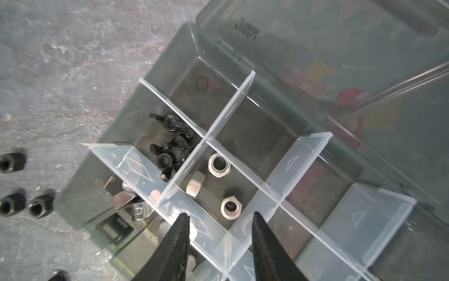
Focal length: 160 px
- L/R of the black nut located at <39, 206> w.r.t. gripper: left
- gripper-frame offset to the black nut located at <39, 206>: 21.4 cm left / 6.4 cm down / 6.6 cm forward
